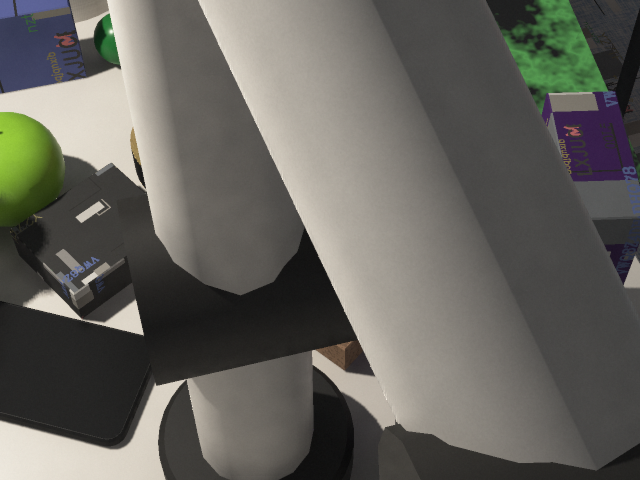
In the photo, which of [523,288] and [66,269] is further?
[66,269]

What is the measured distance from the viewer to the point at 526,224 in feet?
0.846

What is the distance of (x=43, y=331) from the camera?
2.363ft

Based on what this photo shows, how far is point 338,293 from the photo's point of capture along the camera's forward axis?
0.940 ft

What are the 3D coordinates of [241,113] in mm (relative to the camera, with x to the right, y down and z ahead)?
(-27, -44, 394)

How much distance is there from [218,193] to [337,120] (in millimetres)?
169

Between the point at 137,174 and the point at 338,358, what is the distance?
207 millimetres

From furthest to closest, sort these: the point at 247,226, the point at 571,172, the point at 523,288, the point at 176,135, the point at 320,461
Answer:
the point at 320,461 → the point at 571,172 → the point at 247,226 → the point at 176,135 → the point at 523,288

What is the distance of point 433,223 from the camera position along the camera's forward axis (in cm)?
25.6

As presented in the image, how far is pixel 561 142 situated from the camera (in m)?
0.577

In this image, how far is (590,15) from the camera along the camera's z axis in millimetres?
2274

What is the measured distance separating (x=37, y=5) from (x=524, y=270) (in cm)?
62.8

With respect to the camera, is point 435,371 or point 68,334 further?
point 68,334

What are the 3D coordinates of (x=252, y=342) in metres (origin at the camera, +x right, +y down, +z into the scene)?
(-0.029, 0.044, 0.487)

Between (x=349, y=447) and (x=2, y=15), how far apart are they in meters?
0.400

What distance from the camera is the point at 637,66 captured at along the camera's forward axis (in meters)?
1.932

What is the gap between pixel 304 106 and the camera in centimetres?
26.4
